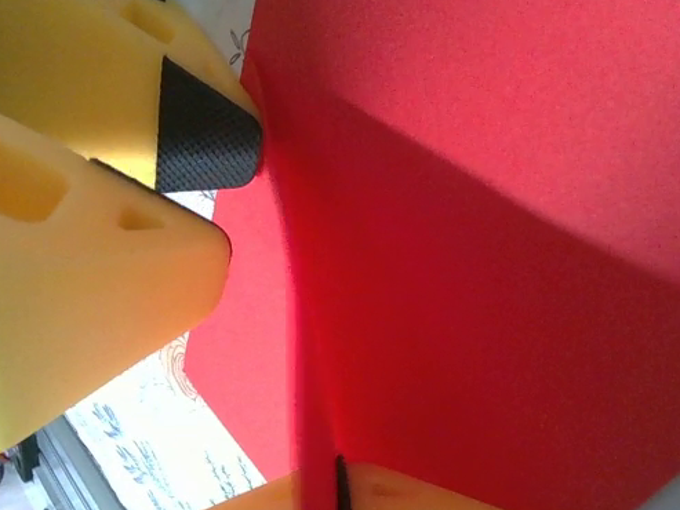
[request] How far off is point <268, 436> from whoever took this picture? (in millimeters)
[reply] Estimated at 133 mm.
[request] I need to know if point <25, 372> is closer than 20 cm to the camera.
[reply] yes
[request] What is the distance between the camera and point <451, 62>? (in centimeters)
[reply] Roughly 7.6 cm from the viewpoint.
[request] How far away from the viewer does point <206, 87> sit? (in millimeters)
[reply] Around 97 mm.
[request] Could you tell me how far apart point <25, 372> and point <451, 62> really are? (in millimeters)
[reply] Somewhere around 68 mm.
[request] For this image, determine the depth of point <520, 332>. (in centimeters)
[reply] Approximately 7.7 cm.
